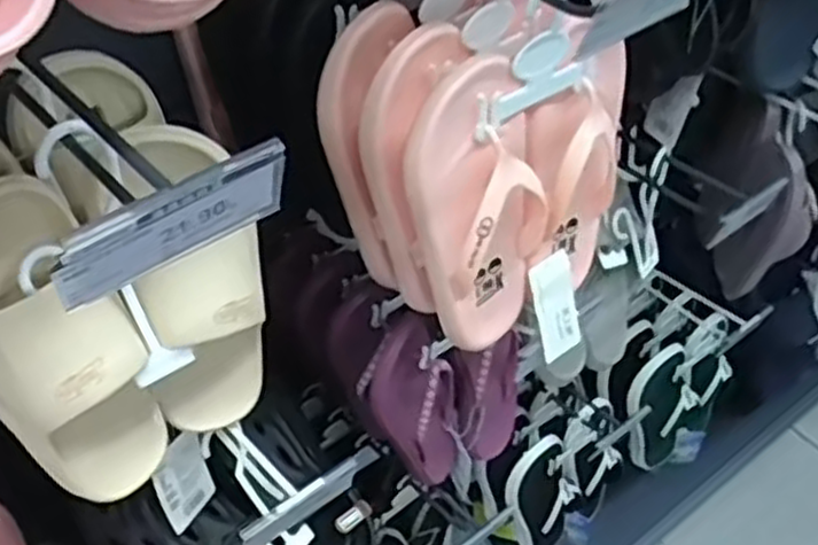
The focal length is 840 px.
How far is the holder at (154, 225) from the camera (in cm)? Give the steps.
Edges: (52, 282), (284, 168)
Actual size ≈ 10.9 cm
Apparent size = √((284 - 52)² + (282 - 168)²) = 258 px
Depth = focal length × actual size / apparent size = 840 × 10.9 / 258 = 35.5 cm
